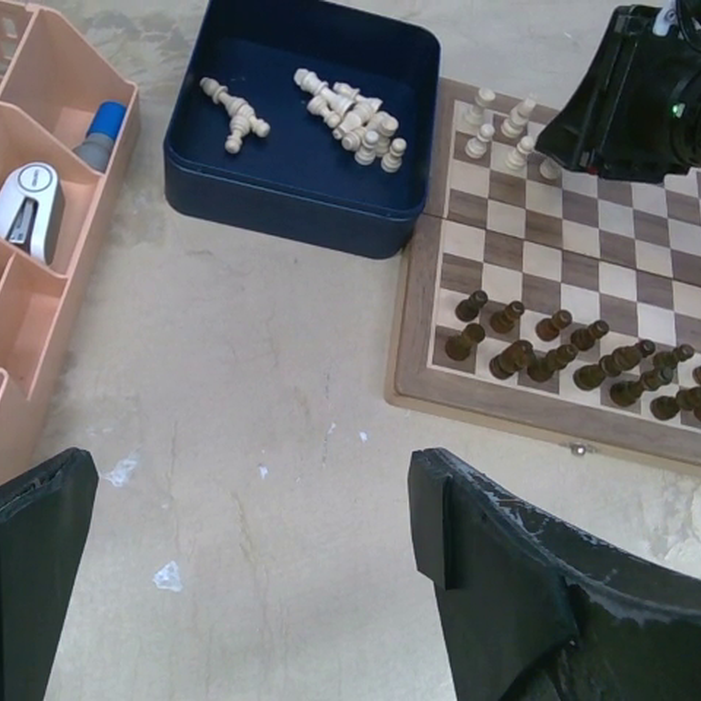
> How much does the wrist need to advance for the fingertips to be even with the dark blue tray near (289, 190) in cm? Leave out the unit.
28.3
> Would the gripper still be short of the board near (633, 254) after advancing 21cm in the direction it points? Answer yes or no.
yes
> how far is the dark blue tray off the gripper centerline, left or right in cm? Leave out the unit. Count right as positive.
0.6
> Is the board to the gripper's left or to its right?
right
